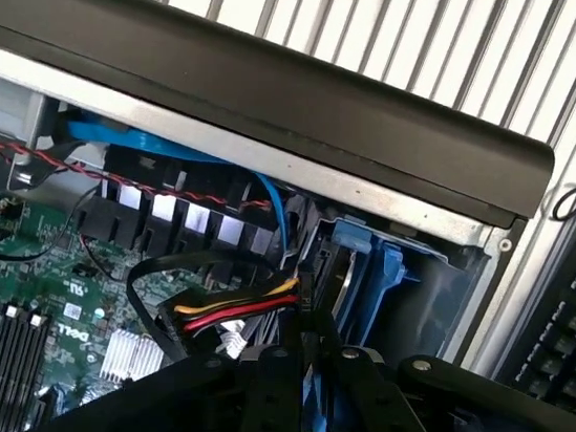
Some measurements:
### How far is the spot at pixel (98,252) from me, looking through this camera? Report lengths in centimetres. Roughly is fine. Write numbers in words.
Thirty-three centimetres.

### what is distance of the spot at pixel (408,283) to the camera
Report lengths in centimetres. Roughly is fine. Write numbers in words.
Twenty-three centimetres.

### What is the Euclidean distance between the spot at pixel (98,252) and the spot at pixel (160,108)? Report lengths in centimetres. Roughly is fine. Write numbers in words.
Twenty-one centimetres.

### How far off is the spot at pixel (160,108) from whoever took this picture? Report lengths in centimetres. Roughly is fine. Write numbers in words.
Sixteen centimetres.

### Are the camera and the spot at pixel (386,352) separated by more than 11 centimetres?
Yep.

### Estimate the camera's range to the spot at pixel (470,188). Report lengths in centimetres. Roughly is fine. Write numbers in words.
Sixteen centimetres.

